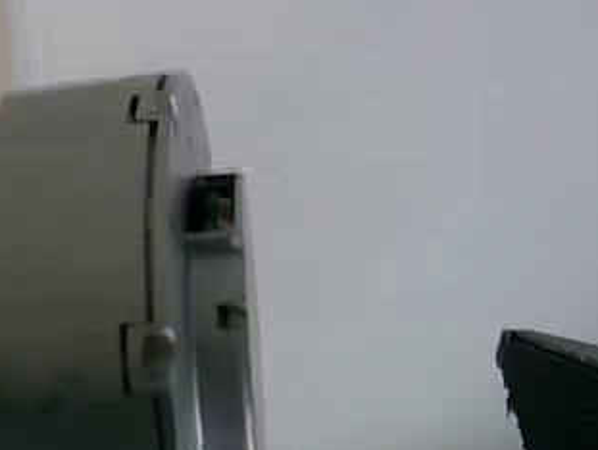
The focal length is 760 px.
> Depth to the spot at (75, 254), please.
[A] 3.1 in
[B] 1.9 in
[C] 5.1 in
[A] 3.1 in
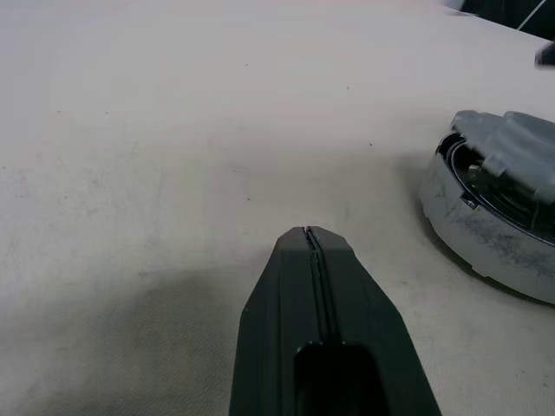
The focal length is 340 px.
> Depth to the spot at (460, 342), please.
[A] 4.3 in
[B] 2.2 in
[A] 4.3 in
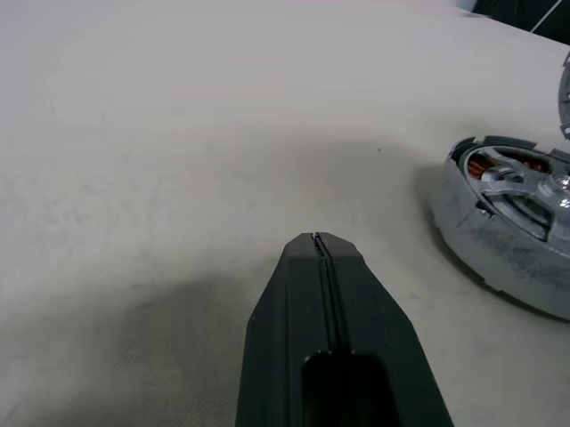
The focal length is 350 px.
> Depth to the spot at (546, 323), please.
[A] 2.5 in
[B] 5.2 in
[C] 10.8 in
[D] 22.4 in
[B] 5.2 in
